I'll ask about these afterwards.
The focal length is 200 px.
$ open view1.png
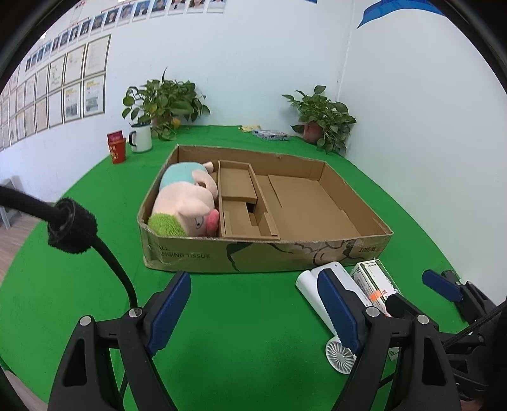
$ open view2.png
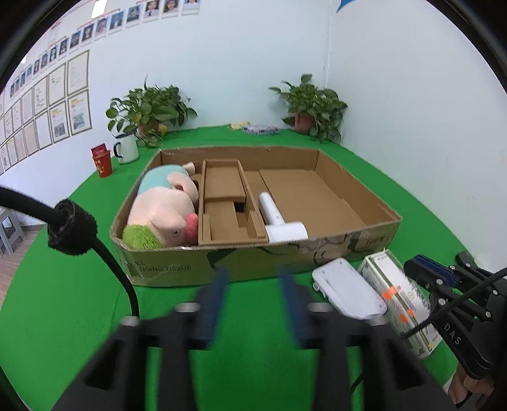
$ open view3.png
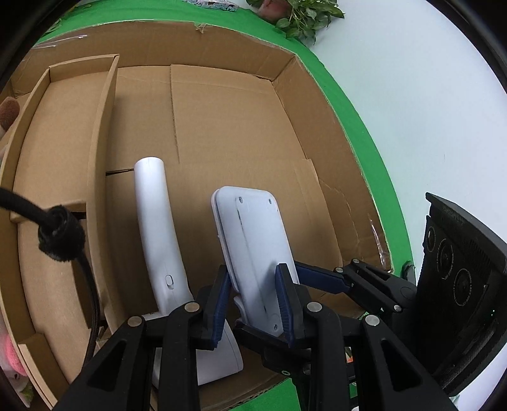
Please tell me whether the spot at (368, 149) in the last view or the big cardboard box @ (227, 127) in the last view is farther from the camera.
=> the spot at (368, 149) in the last view
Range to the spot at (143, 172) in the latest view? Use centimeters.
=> approx. 11 centimetres
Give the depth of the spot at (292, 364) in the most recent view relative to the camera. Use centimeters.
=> approx. 8 centimetres
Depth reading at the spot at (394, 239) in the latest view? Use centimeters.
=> approx. 37 centimetres
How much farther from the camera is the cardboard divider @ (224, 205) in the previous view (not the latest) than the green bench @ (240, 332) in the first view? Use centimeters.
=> 10 centimetres
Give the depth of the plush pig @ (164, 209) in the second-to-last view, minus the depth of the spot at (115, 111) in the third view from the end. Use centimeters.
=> -71 centimetres
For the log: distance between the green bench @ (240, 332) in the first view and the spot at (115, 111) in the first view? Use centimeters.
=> approx. 145 centimetres
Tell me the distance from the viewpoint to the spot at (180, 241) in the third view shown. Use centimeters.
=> approx. 14 centimetres
